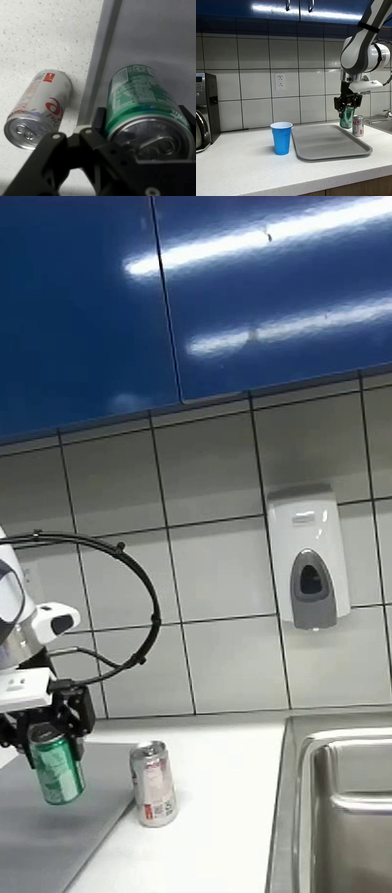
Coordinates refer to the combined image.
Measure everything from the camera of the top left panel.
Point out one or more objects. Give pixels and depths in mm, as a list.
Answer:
- green can (138, 88): 150 mm

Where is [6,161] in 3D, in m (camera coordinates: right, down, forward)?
(-0.190, 0.133, 0.421)

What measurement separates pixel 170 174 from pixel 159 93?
0.07 metres

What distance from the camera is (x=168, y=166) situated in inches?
3.56

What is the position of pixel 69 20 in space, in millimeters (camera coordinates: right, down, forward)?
(-35, -95, 246)

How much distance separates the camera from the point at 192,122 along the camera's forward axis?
132 mm

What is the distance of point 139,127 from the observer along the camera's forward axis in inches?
4.90

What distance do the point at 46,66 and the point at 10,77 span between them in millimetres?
60

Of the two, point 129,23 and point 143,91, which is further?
point 129,23

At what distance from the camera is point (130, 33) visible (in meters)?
0.25

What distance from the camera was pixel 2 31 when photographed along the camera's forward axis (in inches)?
10.22

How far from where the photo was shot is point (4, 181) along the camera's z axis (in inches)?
18.29

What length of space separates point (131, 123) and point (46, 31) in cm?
18.7

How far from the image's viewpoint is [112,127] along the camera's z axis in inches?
5.08

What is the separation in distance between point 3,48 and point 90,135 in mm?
219

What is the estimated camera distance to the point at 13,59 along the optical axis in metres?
0.28

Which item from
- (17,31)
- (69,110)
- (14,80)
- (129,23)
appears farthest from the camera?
(69,110)

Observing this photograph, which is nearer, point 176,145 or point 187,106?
point 176,145
